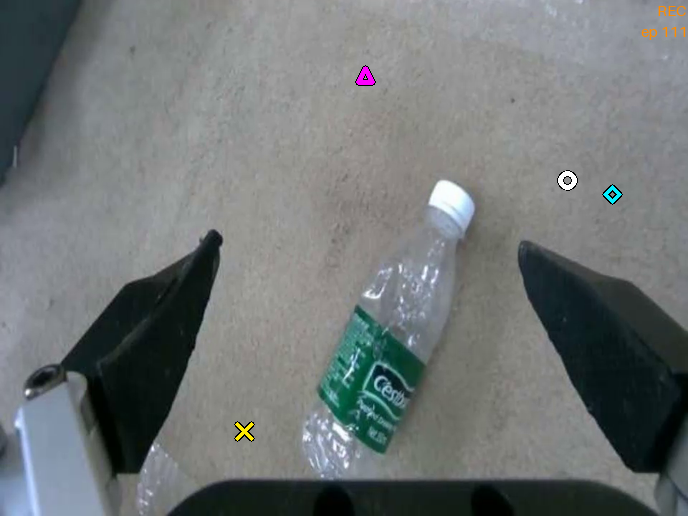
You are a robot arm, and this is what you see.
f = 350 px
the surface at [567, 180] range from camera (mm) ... 225
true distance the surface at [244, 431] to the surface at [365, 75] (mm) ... 233
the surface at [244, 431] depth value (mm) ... 271
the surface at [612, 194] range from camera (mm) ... 215
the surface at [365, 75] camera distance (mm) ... 289
